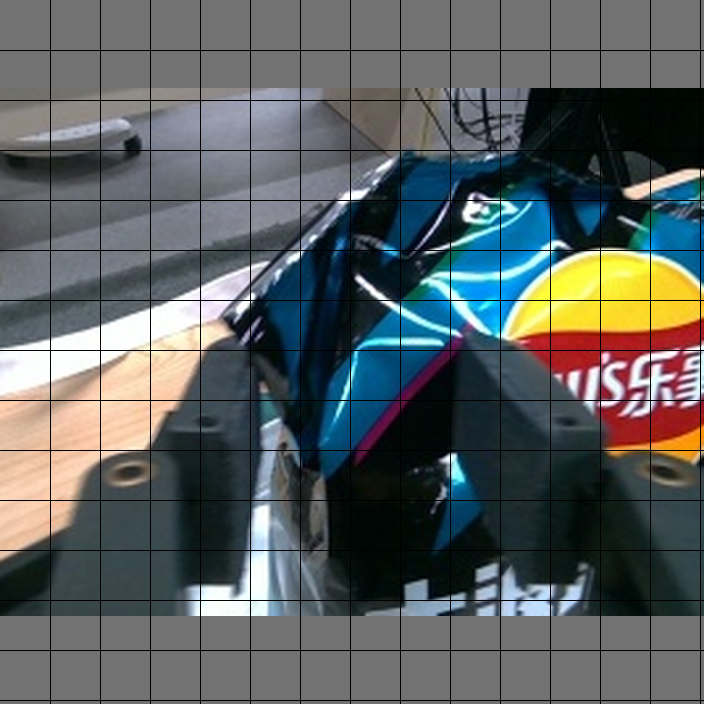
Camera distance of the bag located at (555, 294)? Somewhere near 10.4 cm.
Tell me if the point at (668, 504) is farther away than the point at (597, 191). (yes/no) no
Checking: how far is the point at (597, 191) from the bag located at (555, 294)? roughly 3.6 cm
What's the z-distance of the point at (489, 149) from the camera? Roughly 179.6 cm from the viewpoint.
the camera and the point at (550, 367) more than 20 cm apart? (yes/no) no
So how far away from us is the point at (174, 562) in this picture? Depth: 5.2 cm.
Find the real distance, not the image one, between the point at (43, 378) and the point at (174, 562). My estimate is 28.7 cm.
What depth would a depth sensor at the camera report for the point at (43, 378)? That's 29.5 cm.
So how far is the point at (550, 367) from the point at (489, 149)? ~184.7 cm
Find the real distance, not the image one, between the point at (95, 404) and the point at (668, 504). The distance is about 31.0 cm.
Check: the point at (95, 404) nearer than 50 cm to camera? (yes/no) yes
